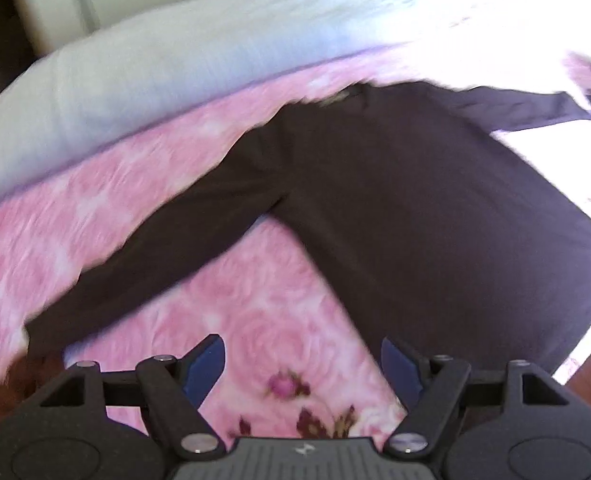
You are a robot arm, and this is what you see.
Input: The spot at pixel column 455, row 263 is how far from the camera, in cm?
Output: Looks like 43.4 cm.
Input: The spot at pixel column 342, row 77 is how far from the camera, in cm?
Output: Looks like 73.9 cm.
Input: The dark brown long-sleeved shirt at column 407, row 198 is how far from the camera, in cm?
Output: Looks like 50.7 cm.
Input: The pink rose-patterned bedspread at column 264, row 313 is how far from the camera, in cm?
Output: Looks like 41.0 cm.
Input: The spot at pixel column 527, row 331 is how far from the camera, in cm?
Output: Looks like 36.8 cm.
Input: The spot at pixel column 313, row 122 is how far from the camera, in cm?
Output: Looks like 62.8 cm.
